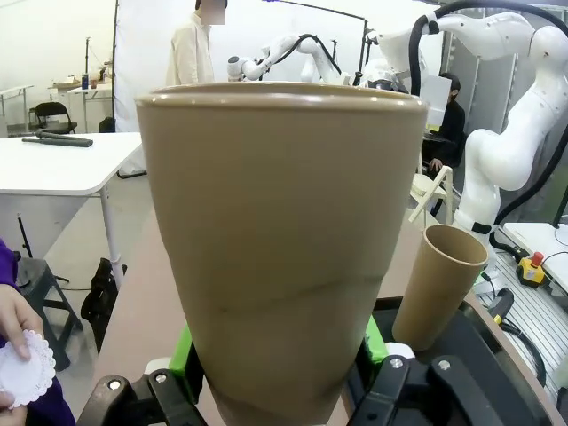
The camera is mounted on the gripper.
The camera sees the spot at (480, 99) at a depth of 291.5cm.
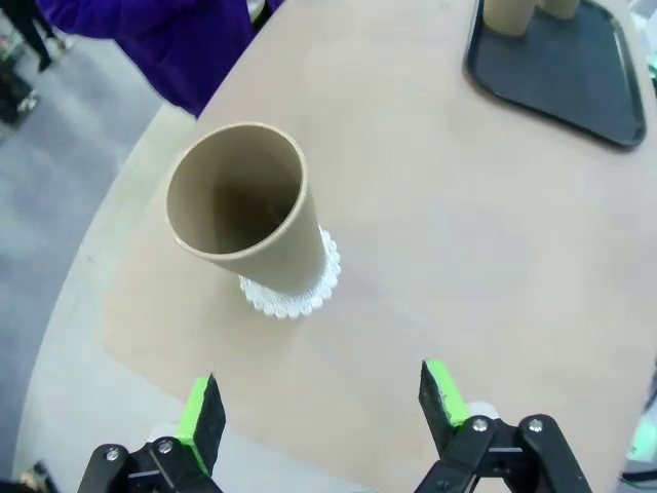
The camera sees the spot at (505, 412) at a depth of 28.6cm.
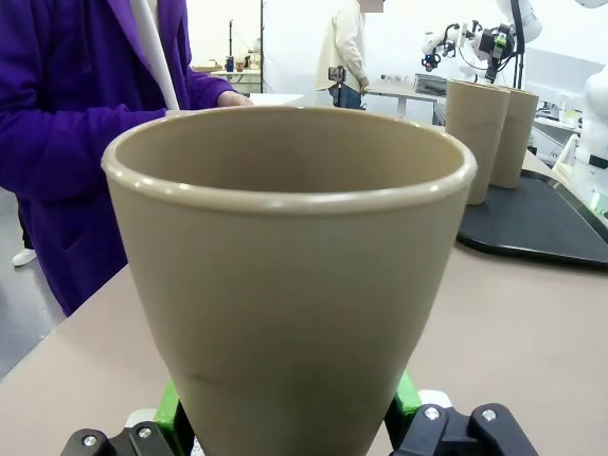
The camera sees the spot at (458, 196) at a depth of 6.0cm.
